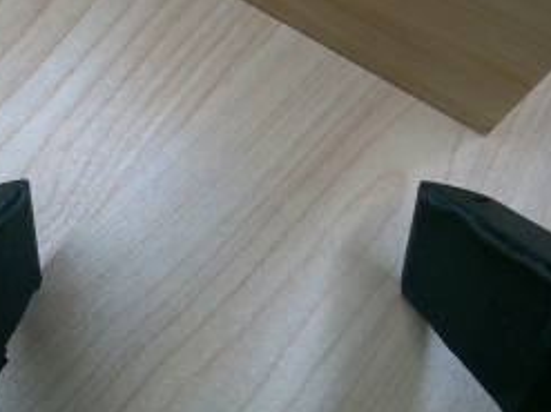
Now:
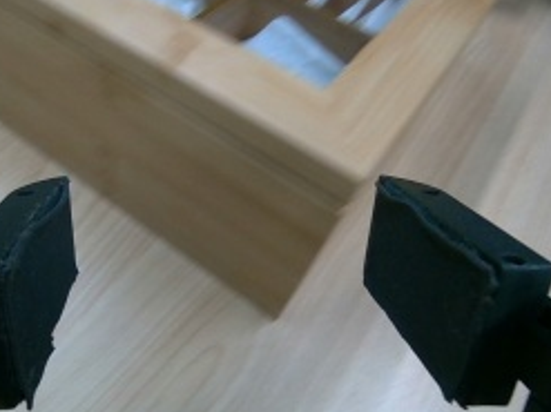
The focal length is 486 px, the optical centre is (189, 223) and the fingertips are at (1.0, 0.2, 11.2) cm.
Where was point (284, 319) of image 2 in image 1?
[500, 133]
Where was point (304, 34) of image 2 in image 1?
out of view
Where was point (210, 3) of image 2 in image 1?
out of view
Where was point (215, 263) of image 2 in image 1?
[376, 64]
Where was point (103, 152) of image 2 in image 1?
out of view
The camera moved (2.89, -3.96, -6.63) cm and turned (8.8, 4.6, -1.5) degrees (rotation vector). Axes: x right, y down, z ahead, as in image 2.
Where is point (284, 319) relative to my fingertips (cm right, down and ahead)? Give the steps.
Match in image 1: (500, 133)
Lens distortion: small
Corrected for the turn = (500, 133) rotated by (-8.8, -4.6, 1.5) degrees = (445, 218)
Disparity in x = 445 - 284 = 161 px
Pixels from centre = 445 - 189 = 256 px
Depth = (focal length * move right - pixels from centre * move ahead) / disparity = (486 * 2.89 - 256 * (-6.63)) / 161 = (1404.54 - (-1697.28)) / 161 = 3101.82 / 161 = 19.3 cm
Right of the camera = (x - centre x) * depth / focal length = (284 - 189) * 19.3 / 486 = 3.8 cm
Down from the camera = (y - centre y) * depth / focal length = (319 - 223) * 19.3 / 486 = 3.8 cm
Offset = (right, down, depth) - fingertips = (3.8, 3.8, 19.3) - (1.0, 0.2, 11.2) = (2.8, 3.6, 8.1) cm
If I closed now, would that point be between the fingertips? no
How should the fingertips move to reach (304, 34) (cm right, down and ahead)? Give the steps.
Match in image 1: out of view, so can't triangulate
Estimated depth ~ 18.8 cm
Right of the camera = (x - centre x) * depth / focal length = (304 - 189) * 18.8 / 486 = 4.4 cm
Down from the camera = (y - centre y) * depth / focal length = (34 - 223) * 18.8 / 486 = -7.3 cm
Offset = (right, down, depth) - fingertips = (4.4, -7.3, 18.8) - (1.0, 0.2, 11.2) = (3.4, -7.5, 7.6) cm
If I closed now, would that point be between the fingertips? no
